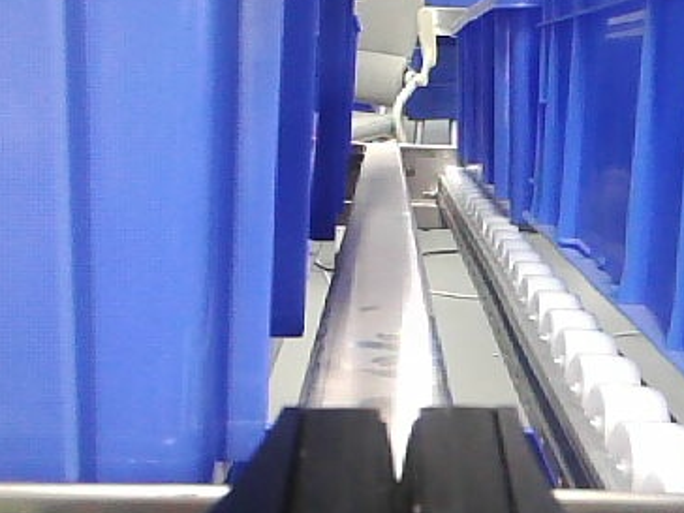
Okay, the surface at (38, 29) versus the white roller track at (590, 376): which one's closer to the camera? Tell me briefly.
The surface at (38, 29), I think.

What is the true 3D distance from the surface at (265, 419) to the white roller track at (590, 376)? Tell me briefly.
192 mm

In terms of depth, which comes first from the camera: the surface at (545, 279) or the surface at (677, 258)? Tell me briefly.
Going with the surface at (677, 258).

Can you tell me which is farther away, the surface at (202, 96) or the surface at (265, 419)? Tell me briefly.
It's the surface at (265, 419).

Report the depth value at the surface at (346, 466). Tell me briefly.
Depth: 96 mm.

How far off is the surface at (233, 93) from whoever took this picture? Tell me briefly.
Close to 214 mm.

